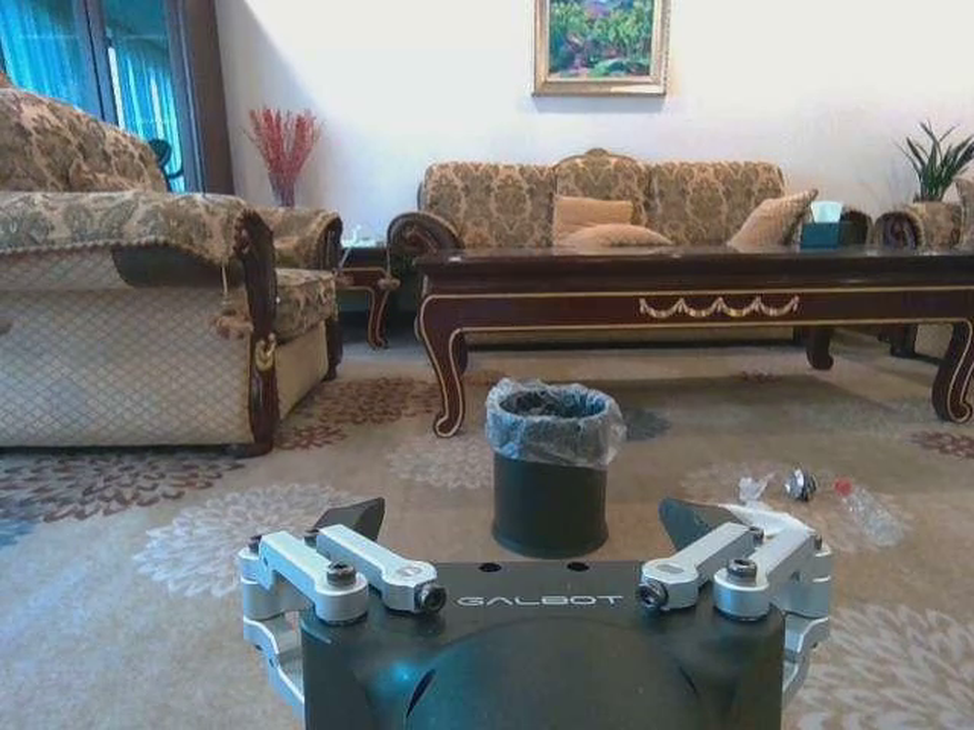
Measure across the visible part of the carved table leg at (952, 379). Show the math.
Physical size ≈ 29.1 cm
Endpoints: (952, 327), (952, 422)
Apparent size = 422 − 327 = 95 px
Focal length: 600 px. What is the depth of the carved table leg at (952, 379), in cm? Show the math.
Depth = focal length × physical size ÷ apparent size = 600 × 29.1 ÷ 95 = 183.8 cm
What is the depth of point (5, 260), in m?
1.290
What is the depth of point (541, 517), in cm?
107.7
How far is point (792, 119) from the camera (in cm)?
361.4
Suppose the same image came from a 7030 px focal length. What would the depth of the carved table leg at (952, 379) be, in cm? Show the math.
Depth = focal length × physical size ÷ apparent size = 7030 × 29.1 ÷ 95 = 2153.4 cm
